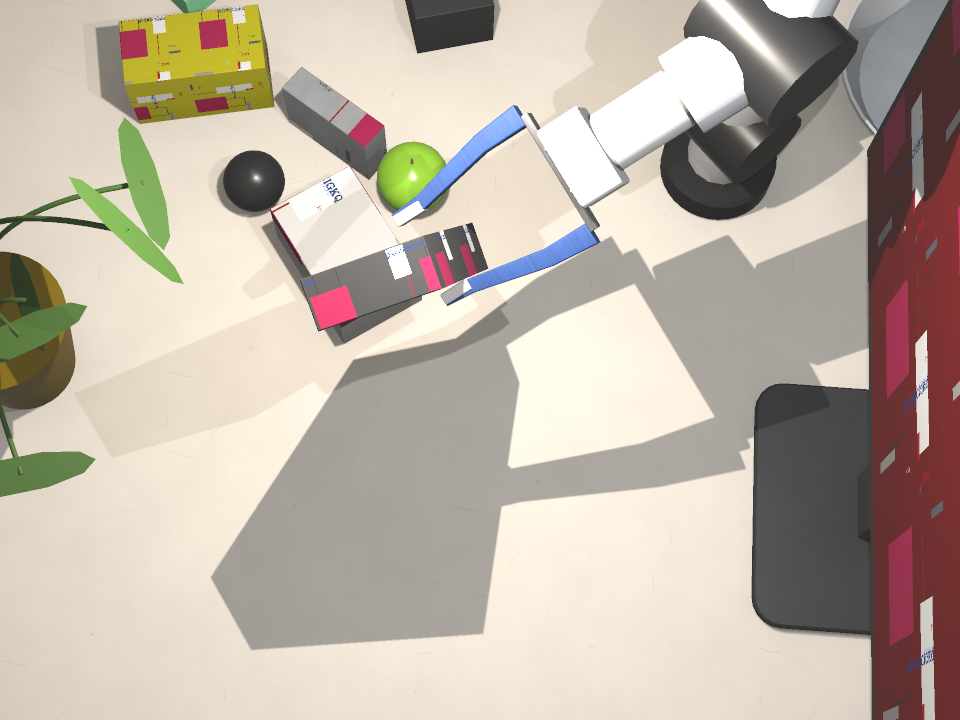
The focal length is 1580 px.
1. Would the ball make it through a 0.022m-wide passage?
no
2. Grasp planning: width of the box at <393, 275>, in metres? Leave out the unit.
0.037
3. how far away is the box at <393, 275> from the camera in this shot
[metres] Leave out the unit.
1.062
